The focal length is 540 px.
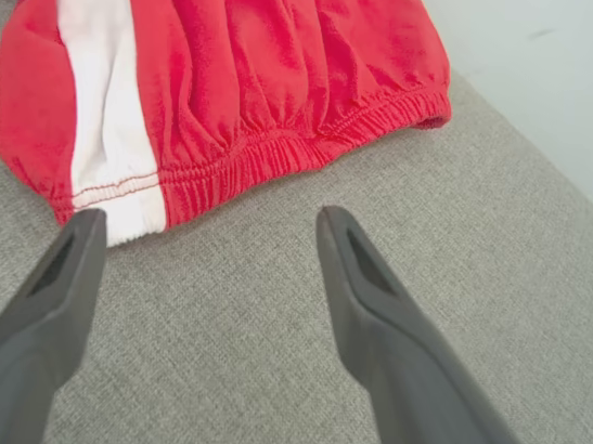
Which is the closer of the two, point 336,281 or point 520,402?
point 336,281

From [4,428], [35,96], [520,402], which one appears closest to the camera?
[4,428]

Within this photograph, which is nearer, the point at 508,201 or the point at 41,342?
the point at 41,342

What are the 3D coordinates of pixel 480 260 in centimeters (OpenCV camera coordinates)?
(7.7, 1.6, 23.9)

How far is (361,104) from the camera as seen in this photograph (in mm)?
227

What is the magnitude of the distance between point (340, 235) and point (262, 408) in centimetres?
8.2

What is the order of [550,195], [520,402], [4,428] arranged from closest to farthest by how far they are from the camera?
1. [4,428]
2. [520,402]
3. [550,195]

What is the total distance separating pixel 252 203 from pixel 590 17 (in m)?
0.358

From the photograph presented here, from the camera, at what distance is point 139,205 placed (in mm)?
142

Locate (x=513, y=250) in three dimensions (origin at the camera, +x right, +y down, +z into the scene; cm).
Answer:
(9.7, 1.2, 25.7)

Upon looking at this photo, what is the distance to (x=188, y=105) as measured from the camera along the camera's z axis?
0.152 m

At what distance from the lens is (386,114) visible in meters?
0.227

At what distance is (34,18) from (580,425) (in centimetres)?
24.7

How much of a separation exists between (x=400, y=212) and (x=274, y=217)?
0.202ft

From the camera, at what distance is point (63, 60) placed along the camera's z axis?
0.148 meters

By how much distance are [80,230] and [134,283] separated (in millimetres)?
69

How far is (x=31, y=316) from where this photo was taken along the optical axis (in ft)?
0.242

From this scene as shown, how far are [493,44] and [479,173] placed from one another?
0.768ft

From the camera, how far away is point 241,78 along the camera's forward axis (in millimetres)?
176

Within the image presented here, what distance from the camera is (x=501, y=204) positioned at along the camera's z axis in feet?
0.899

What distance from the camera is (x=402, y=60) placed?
9.73 inches

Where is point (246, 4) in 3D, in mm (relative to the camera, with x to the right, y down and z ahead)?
(-19, -85, 201)
